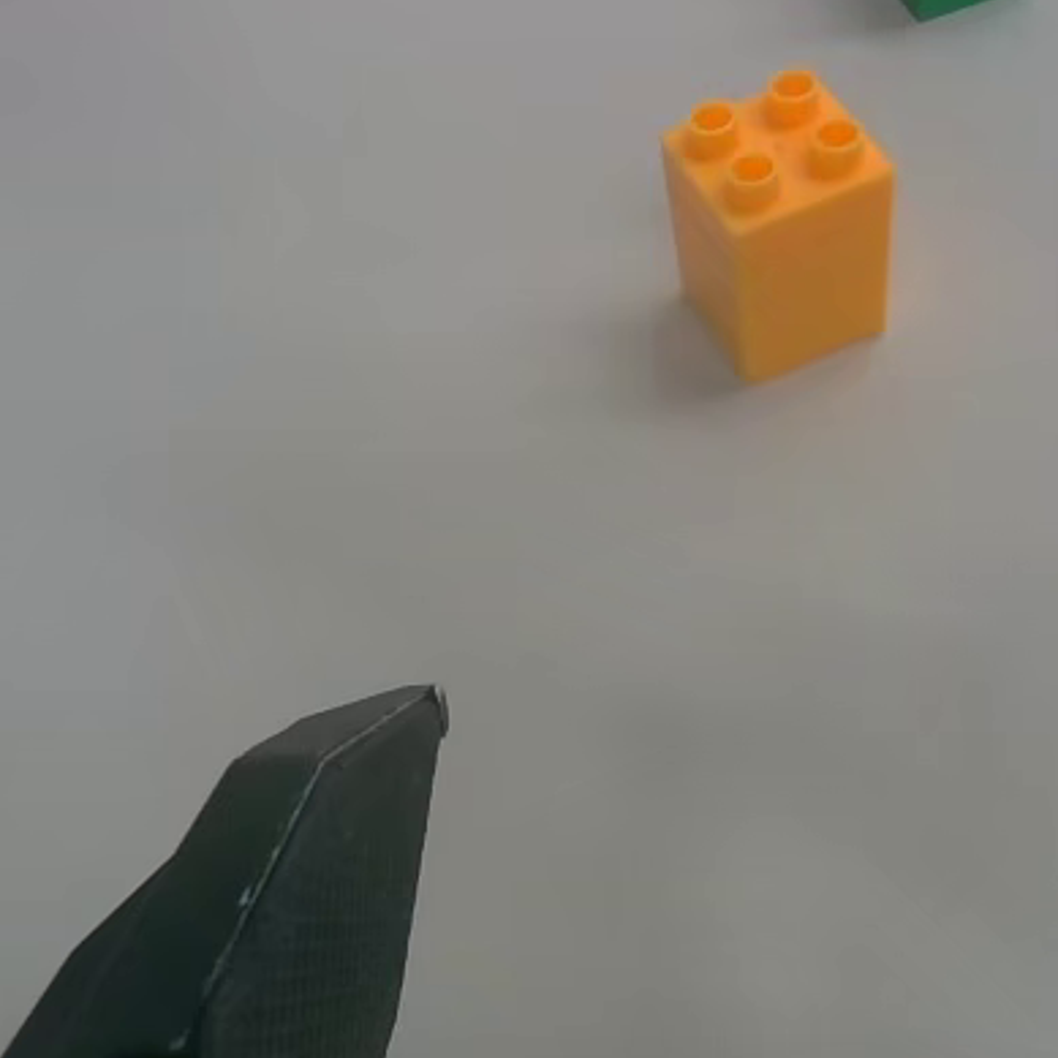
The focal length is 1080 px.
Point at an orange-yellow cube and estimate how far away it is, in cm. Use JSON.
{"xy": [781, 218], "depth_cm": 18.2}
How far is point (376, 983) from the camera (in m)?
0.080
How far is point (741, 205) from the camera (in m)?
0.182
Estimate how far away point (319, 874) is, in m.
0.069
